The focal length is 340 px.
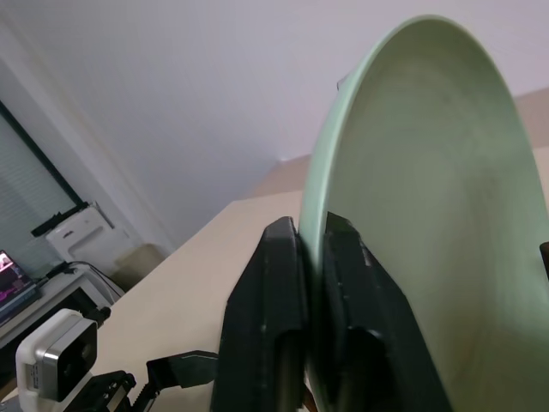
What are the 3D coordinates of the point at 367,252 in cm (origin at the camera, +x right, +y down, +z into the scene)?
(2.0, 1.0, 6.9)

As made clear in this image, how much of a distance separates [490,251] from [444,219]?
37mm

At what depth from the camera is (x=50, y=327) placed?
225mm

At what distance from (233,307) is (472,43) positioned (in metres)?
0.141

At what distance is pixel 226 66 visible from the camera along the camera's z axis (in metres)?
0.832

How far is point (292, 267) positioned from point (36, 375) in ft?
0.745

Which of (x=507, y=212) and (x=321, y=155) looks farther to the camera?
(x=507, y=212)

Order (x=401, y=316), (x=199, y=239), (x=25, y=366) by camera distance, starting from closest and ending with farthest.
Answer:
(x=401, y=316) → (x=25, y=366) → (x=199, y=239)

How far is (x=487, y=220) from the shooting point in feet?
0.580

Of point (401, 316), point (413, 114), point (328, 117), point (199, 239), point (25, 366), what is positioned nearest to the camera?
point (401, 316)

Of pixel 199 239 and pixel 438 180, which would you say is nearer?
pixel 438 180

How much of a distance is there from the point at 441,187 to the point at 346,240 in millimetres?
113

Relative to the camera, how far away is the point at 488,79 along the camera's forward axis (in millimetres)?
154

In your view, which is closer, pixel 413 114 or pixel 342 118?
pixel 342 118

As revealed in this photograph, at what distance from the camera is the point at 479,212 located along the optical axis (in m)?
0.175

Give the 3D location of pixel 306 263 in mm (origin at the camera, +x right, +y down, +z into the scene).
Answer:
(8, 13, 74)

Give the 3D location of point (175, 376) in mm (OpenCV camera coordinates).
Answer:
(-76, 137, 270)

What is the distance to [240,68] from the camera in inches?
32.16

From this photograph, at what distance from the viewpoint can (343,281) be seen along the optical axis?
6.4 cm

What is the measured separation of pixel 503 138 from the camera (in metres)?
0.173

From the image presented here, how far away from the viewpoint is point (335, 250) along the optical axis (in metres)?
0.069

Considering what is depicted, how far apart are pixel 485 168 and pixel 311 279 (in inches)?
5.93

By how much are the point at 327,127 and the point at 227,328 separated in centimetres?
5.3
